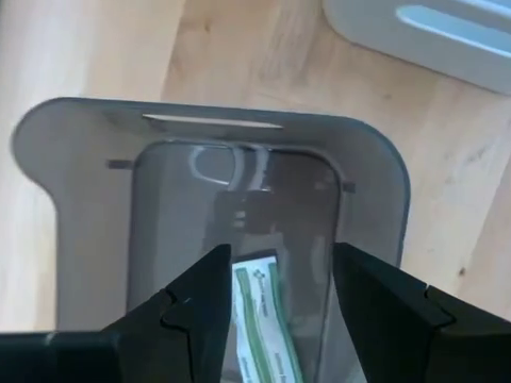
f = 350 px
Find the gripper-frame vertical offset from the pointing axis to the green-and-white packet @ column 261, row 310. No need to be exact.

Down: 7 centimeters.

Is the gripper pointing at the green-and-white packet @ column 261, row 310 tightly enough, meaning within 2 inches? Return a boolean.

False

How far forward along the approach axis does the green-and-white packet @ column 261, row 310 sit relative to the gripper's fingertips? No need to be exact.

About 7 centimeters.

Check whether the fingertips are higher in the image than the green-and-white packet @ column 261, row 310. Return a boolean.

True.

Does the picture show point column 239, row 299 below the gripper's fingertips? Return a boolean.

True.

